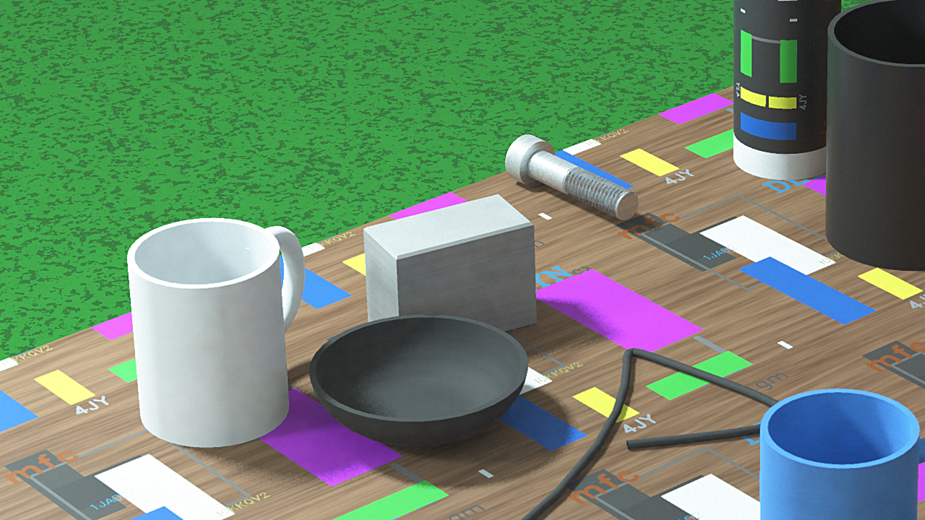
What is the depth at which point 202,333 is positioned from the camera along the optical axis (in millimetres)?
1665

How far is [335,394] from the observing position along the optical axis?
5.602 ft

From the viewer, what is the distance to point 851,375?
1.733 m

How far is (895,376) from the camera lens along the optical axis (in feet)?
5.676

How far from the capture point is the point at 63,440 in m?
1.703

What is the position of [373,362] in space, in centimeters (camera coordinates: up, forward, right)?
(-4.8, 173.2, -4.1)

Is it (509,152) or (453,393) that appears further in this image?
(509,152)

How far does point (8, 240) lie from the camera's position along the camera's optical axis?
129.51 inches

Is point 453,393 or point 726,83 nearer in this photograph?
point 453,393

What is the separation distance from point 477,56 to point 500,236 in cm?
186.1

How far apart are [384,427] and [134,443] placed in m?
0.123

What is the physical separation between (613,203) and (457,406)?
0.198 meters

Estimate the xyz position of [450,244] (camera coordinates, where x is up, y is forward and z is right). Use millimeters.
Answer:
(7, 1744, -6)

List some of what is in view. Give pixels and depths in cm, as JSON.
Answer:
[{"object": "mug", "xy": [213, 328], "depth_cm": 166.5}]

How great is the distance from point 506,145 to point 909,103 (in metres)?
1.655

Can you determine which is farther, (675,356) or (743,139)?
(743,139)

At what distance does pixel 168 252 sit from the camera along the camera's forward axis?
1.714 metres

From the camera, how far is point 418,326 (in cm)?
173.8
